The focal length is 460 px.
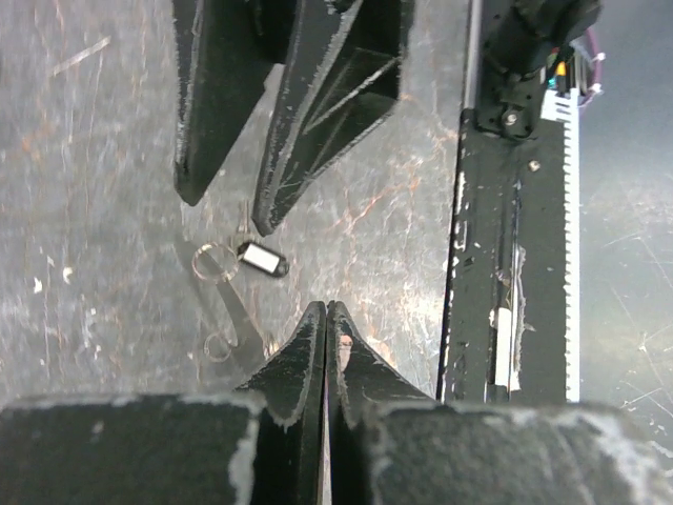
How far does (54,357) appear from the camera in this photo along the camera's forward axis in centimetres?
36.1

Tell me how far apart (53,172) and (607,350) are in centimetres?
53.4

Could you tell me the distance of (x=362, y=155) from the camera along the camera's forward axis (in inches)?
17.77

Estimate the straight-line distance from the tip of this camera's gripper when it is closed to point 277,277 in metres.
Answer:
0.259

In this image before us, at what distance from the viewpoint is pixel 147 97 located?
439mm

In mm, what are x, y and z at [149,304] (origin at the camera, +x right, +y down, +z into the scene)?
(-158, 44, 383)

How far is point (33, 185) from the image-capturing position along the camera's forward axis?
39.9cm

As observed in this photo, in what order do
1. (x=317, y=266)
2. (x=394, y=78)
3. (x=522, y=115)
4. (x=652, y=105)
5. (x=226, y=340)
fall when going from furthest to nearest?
1. (x=652, y=105)
2. (x=522, y=115)
3. (x=317, y=266)
4. (x=226, y=340)
5. (x=394, y=78)

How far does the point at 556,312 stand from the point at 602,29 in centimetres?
36.0

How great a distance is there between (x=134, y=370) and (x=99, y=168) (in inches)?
7.31

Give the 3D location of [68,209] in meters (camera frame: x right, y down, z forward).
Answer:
(-0.236, -0.038, 0.397)

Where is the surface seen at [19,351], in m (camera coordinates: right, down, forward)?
(-0.254, 0.080, 0.358)

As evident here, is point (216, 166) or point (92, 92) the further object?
point (92, 92)

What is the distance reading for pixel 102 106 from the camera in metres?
0.429

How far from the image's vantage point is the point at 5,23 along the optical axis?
442 millimetres

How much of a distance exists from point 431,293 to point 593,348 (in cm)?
16.0

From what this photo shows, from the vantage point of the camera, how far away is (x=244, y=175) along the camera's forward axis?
42.9 centimetres

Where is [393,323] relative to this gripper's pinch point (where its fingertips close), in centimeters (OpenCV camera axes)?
(5.4, 4.4, 25.7)

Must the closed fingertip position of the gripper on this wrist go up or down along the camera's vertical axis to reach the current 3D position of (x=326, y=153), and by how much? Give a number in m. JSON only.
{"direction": "up", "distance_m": 0.058}

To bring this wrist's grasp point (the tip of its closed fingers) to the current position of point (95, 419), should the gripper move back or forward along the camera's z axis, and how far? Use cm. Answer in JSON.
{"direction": "back", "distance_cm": 11.7}

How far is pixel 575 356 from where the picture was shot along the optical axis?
417 mm

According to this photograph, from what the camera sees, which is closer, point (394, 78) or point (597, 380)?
point (394, 78)

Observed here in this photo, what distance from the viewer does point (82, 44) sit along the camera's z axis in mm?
446

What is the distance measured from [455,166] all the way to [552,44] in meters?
0.145

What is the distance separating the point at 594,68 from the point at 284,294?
17.09 inches

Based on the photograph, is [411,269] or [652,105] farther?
[652,105]

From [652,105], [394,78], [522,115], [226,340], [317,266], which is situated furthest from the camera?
[652,105]
